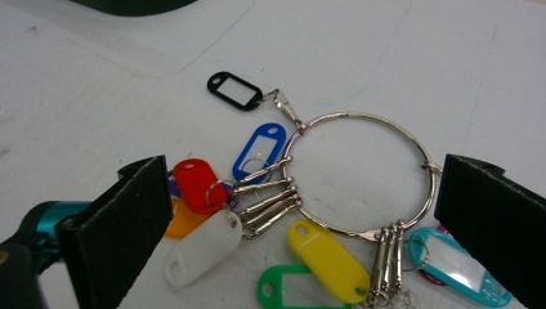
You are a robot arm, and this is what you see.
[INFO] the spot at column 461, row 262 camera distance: 13 cm
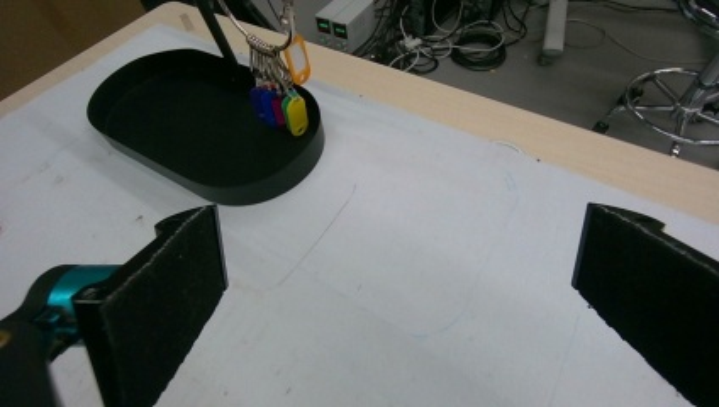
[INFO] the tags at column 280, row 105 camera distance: 37 cm
